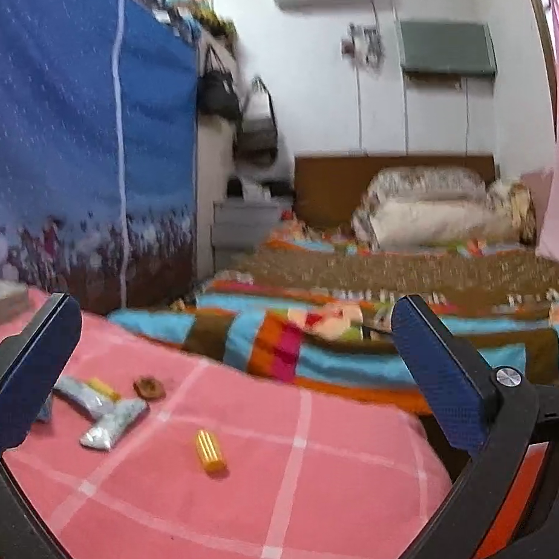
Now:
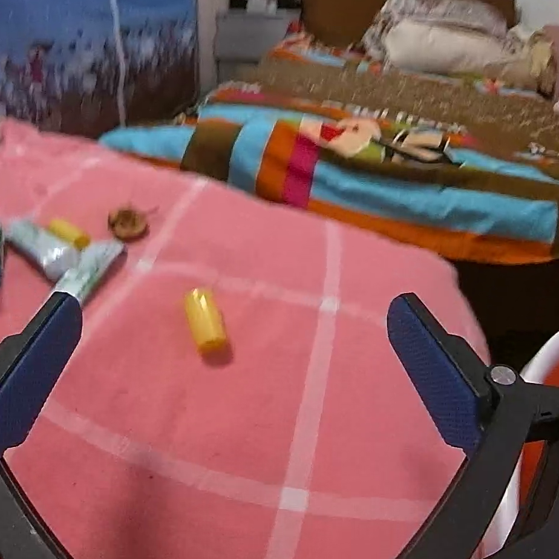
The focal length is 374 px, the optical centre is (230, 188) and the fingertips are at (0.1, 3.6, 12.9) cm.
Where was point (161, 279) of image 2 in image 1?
[177, 425]
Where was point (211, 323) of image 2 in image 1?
[213, 450]
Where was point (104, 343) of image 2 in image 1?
[137, 460]
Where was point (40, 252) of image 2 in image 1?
[84, 399]
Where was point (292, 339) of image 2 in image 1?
[272, 463]
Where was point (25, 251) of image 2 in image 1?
[71, 397]
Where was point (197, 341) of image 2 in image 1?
[204, 462]
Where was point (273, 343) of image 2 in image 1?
[258, 465]
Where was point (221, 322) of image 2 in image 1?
[220, 450]
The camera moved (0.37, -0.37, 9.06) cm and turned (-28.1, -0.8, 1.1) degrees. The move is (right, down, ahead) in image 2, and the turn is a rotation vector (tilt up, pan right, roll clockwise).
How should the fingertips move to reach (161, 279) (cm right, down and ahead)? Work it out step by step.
Match in image 1: (177, 425)
Lens distortion: too large to triangulate
Depth ≈ 18.9 cm
Right of the camera ≈ -3.6 cm
Down from the camera ≈ 4.8 cm
Offset = (right, down, depth) - fingertips = (-3.6, 4.8, 18.9) - (0.1, 3.6, 12.9) = (-3.7, 1.2, 6.0) cm
Is that point where the fingertips would close? no
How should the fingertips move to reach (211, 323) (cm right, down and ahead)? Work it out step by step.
Match in image 1: (213, 450)
Lens distortion: too large to triangulate
Depth ≈ 15.5 cm
Right of the camera ≈ -0.8 cm
Down from the camera ≈ 5.9 cm
Offset = (right, down, depth) - fingertips = (-0.8, 5.9, 15.5) - (0.1, 3.6, 12.9) = (-0.9, 2.3, 2.6) cm
Is that point where the fingertips would close? no
